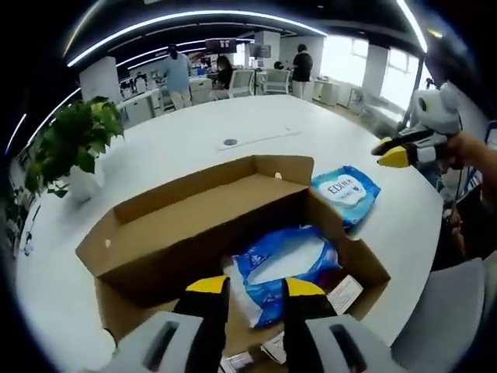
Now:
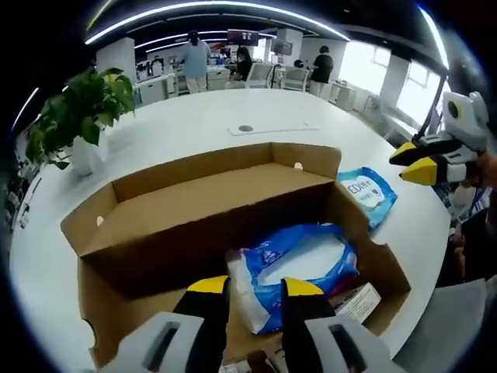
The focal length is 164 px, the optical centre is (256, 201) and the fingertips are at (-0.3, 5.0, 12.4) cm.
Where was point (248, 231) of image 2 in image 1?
[238, 239]
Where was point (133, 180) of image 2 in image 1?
[133, 204]
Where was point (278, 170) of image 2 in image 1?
[260, 181]
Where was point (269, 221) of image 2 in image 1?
[254, 230]
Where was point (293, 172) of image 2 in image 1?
[273, 182]
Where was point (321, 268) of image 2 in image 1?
[303, 266]
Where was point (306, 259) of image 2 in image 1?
[289, 259]
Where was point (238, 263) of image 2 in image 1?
[232, 268]
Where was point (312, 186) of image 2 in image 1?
[290, 195]
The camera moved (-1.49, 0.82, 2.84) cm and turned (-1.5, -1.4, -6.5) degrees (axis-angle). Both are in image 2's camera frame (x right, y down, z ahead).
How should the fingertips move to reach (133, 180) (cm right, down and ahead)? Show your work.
In image 1: (133, 204)
Lens distortion: too large to triangulate
Depth ≈ 20.9 cm
Right of the camera ≈ -19.8 cm
Down from the camera ≈ -3.5 cm
Offset = (right, down, depth) - fingertips = (-19.8, -3.5, 20.9) - (-0.3, 5.0, 12.4) = (-19.5, -8.5, 8.5) cm
Between the fingers? no
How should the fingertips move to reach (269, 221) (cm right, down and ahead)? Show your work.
In image 1: (254, 230)
Lens distortion: small
With the camera's turn undone = (254, 230) rotated by (1.5, 1.4, 6.5) degrees = (255, 225)
Shift in x = 255 - 269 = -14 px
Pixels from centre = 255 - 256 = -1 px
Depth = (focal length · move right - pixels from centre · move ahead) / shift = (164 · (-1.49) - (-1) · 2.84) / (-14) = (-244.36 - (-2.84)) / (-14) = -241.52 / (-14) = 17.3 cm
Right of the camera = (x - centre x) · depth / focal length = (269 - 256) · 17.3 / 164 = 1.4 cm
Down from the camera = (y - centre y) · depth / focal length = (221 - 201) · 17.3 / 164 = 2.1 cm
Offset = (right, down, depth) - fingertips = (1.4, 2.1, 17.3) - (-0.3, 5.0, 12.4) = (1.7, -2.9, 4.9) cm
Between the fingers? no
